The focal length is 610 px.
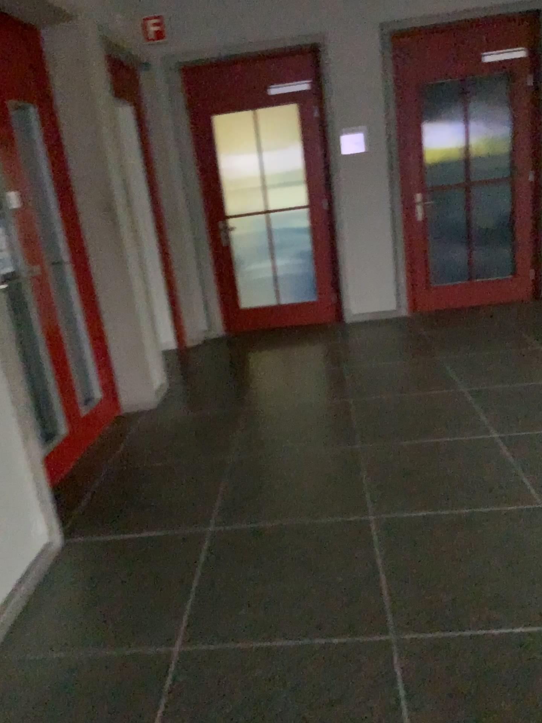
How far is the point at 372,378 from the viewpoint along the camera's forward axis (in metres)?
4.09

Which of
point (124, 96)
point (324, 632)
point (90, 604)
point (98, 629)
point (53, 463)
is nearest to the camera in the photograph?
point (324, 632)

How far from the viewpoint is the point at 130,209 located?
13.8 feet

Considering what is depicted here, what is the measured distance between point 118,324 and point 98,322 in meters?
0.13

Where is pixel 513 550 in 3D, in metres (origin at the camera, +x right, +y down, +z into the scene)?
(0.89, 0.72, 2.20)

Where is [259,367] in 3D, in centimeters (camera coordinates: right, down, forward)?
(-8, 10, 464)

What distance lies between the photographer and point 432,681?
171 cm

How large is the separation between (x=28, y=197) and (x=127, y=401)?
1485 mm

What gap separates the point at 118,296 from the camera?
12.9 ft

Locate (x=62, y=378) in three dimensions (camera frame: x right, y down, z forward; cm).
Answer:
(-117, 14, 341)

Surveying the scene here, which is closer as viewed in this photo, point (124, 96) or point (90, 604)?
point (90, 604)

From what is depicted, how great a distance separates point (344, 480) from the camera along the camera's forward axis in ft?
9.35

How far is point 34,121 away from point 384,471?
2621 mm

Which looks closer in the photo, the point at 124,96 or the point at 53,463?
the point at 53,463

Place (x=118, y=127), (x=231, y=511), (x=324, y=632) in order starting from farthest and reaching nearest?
(x=118, y=127) → (x=231, y=511) → (x=324, y=632)

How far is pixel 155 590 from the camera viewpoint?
7.34ft

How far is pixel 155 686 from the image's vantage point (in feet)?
5.93

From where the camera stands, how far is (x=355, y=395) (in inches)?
151

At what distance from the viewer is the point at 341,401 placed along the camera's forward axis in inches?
149

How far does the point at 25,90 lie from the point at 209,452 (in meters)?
2.20

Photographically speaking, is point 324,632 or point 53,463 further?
point 53,463

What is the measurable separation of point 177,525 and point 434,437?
1390 millimetres

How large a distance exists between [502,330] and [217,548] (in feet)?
10.6
